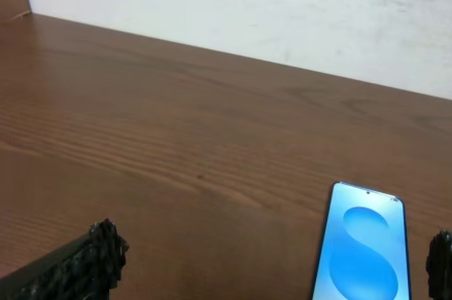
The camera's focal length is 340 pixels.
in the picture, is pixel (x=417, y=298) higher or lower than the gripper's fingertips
lower
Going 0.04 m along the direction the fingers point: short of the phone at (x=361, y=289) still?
yep
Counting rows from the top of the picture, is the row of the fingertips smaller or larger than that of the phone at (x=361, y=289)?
smaller
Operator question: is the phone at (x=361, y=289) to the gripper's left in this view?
nope
